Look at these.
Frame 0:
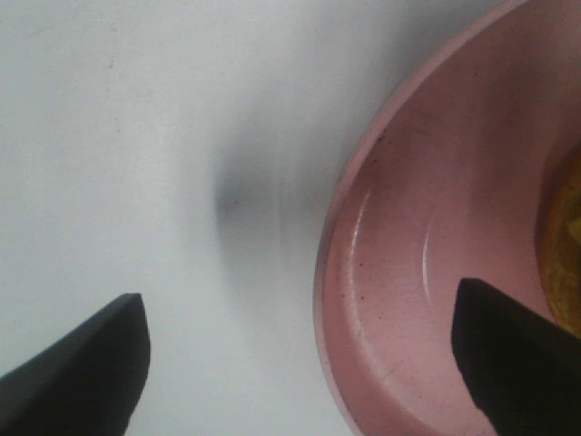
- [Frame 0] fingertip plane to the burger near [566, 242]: 4.1cm.
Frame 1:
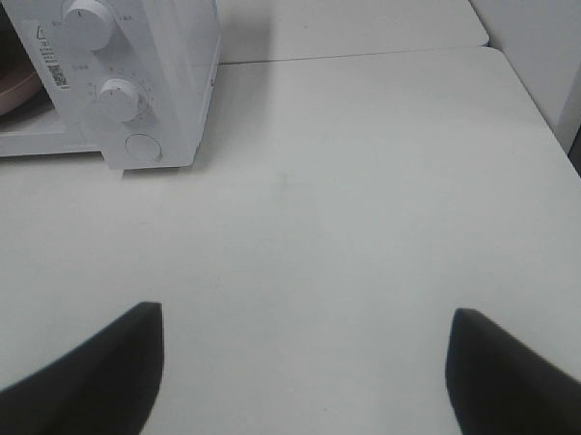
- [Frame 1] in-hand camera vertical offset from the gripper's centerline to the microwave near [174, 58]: 4.5cm up.
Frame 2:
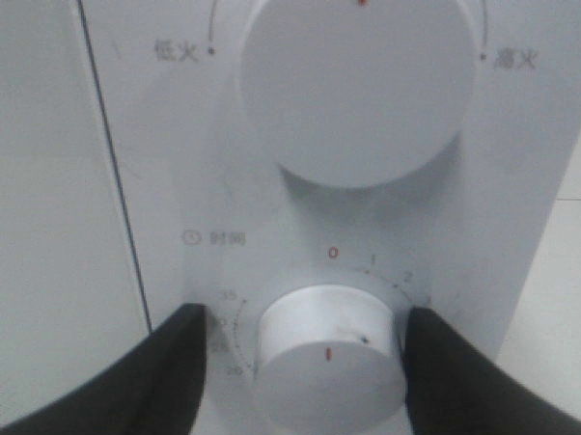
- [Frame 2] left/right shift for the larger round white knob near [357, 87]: 0.7cm right.
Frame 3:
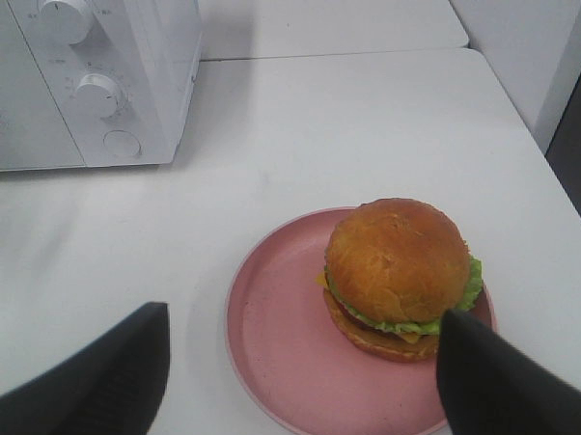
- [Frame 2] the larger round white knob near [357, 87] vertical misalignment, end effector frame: 6.4cm up.
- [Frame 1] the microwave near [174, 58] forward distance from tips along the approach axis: 40.1cm.
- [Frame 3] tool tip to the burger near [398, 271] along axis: 16.8cm.
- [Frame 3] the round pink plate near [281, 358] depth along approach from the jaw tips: 19.5cm.
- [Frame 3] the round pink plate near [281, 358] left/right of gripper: Left.
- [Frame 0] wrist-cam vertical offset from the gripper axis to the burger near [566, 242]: 0.2cm up.
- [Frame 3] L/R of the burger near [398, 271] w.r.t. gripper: Right.
